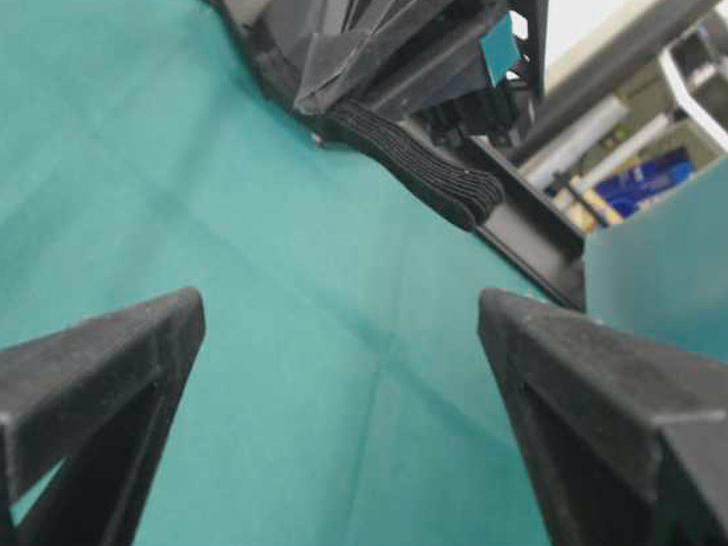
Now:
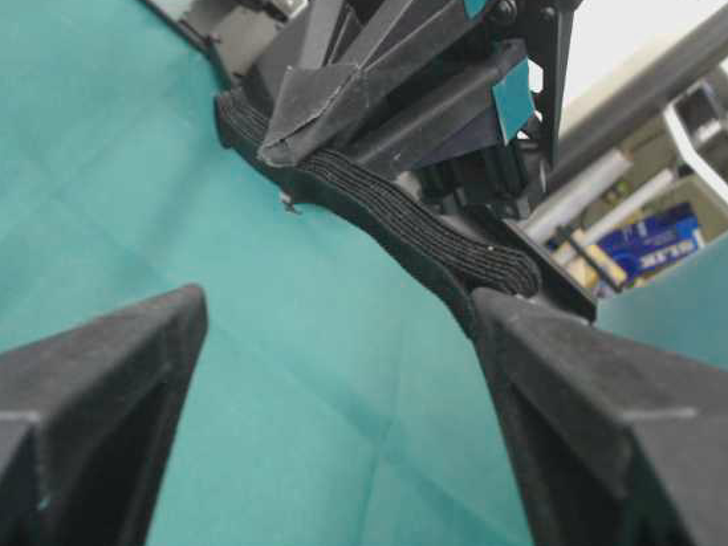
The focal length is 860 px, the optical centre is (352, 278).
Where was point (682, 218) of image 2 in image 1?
[678, 162]
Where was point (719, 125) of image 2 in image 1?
[713, 68]
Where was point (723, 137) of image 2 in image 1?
[717, 80]
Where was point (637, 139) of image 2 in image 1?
[633, 85]
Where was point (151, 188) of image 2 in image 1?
[174, 131]
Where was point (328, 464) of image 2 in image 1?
[338, 371]
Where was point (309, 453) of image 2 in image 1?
[322, 361]
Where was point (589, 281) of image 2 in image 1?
[586, 225]
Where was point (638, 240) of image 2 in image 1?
[635, 185]
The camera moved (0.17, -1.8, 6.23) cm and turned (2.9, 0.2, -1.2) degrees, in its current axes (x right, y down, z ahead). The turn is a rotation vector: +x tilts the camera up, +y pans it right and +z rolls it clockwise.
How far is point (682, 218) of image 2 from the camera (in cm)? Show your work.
Match in image 1: (678, 162)
Lens distortion: small
Without the rotation = (678, 162) rotated by (-2.9, -0.2, 1.2) degrees = (675, 213)
Parallax in x = 675 - 682 = -7 px, too small to triangulate
Depth by eye ≈ 252.1 cm
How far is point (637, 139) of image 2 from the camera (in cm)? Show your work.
Match in image 1: (633, 85)
Lens distortion: small
Without the rotation = (633, 85) rotated by (-2.9, -0.2, 1.2) degrees = (630, 136)
Parallax in x = 630 - 637 = -7 px, too small to triangulate
Depth by eye ≈ 306.1 cm
